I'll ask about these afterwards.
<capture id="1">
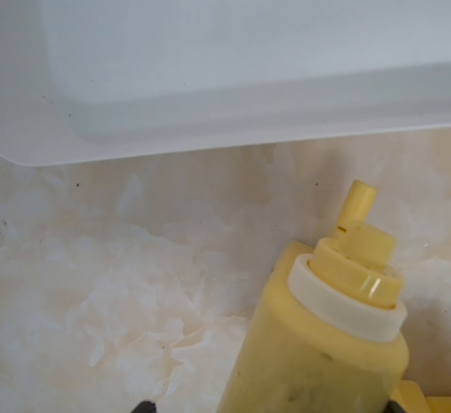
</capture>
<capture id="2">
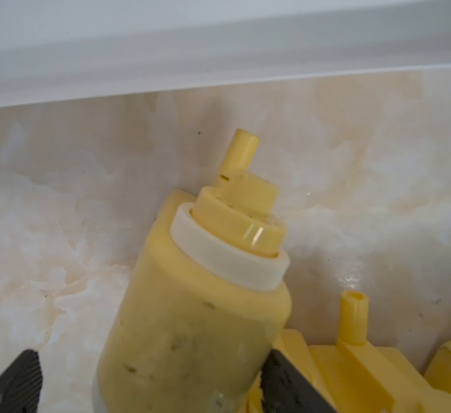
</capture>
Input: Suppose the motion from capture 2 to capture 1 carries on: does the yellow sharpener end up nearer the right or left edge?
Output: right
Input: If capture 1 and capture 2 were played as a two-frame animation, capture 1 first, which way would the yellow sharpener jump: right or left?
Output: left
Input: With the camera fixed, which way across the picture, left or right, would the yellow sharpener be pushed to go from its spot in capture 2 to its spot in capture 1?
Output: right
